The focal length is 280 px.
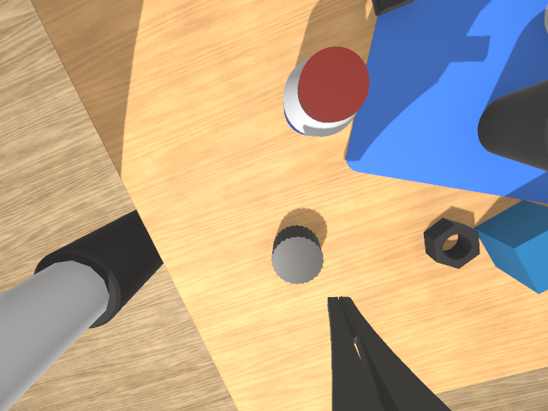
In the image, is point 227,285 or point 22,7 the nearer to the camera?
point 227,285

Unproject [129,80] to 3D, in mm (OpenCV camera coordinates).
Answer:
(-127, -111, 246)

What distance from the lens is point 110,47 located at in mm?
240

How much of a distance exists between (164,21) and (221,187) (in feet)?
0.482

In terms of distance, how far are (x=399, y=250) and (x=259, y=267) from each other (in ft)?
0.465

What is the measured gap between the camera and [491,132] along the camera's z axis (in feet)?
0.730

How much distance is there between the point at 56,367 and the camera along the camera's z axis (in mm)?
1147

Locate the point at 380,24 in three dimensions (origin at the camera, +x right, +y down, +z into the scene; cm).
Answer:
(8.7, -14.7, 22.6)

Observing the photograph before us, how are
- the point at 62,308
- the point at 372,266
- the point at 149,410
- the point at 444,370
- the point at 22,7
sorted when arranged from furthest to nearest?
1. the point at 149,410
2. the point at 22,7
3. the point at 444,370
4. the point at 372,266
5. the point at 62,308

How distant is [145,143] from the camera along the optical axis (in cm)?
25.9

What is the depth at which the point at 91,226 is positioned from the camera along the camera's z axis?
3.216 feet

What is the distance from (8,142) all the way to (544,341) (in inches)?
53.56

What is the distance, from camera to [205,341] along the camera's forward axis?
31.3 centimetres

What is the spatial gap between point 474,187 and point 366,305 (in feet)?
0.506

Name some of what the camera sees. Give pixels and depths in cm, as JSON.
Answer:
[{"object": "cap", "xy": [297, 255], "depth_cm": 24.8}, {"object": "bottle", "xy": [325, 92], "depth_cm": 12.0}, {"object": "nut", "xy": [461, 247], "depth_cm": 26.3}, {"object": "block", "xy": [519, 243], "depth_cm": 22.0}]

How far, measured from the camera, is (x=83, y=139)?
0.903 meters

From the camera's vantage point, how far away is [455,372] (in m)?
0.310

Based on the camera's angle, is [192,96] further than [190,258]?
No
